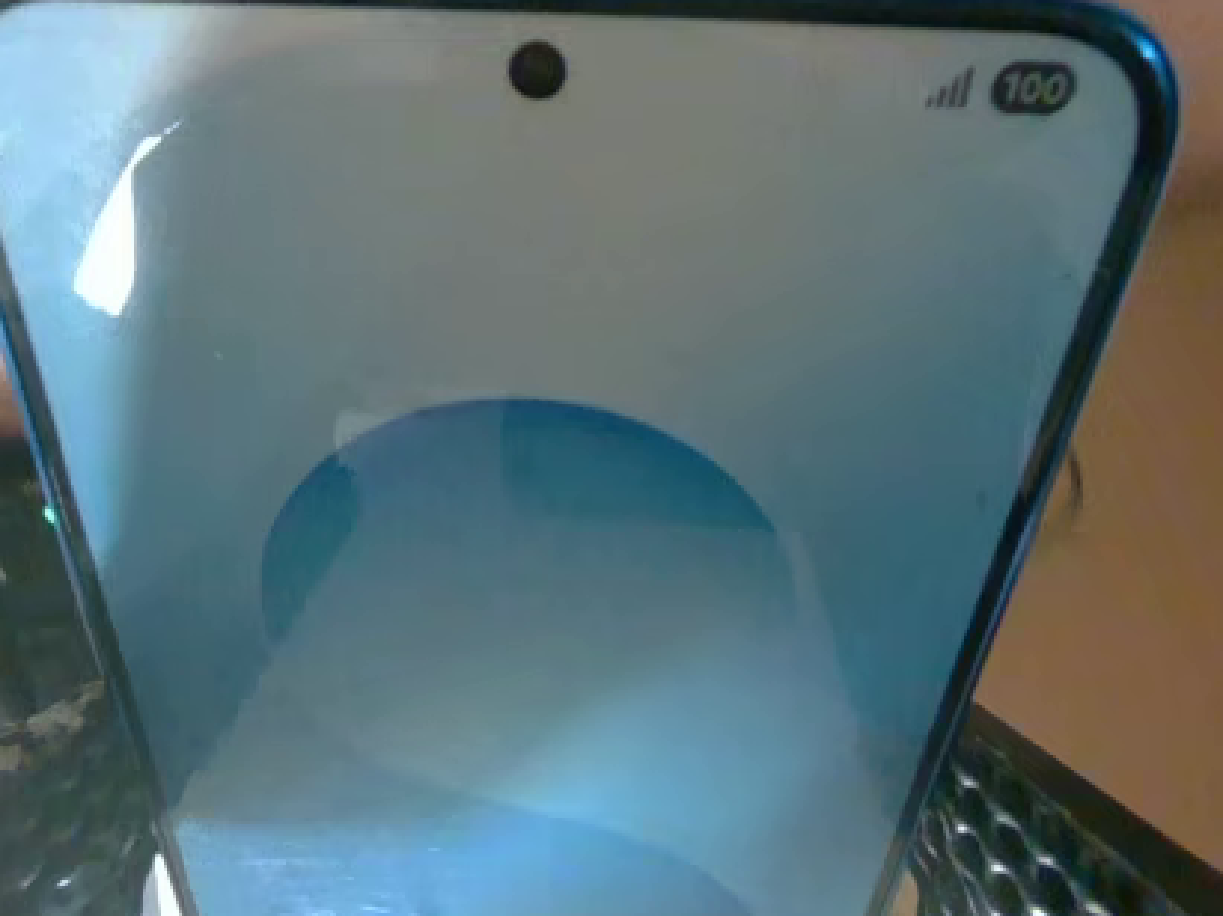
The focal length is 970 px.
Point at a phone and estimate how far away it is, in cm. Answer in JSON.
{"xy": [557, 281], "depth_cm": 6.3}
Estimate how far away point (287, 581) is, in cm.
7.8
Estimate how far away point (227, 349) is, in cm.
6.7
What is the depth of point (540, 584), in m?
0.08
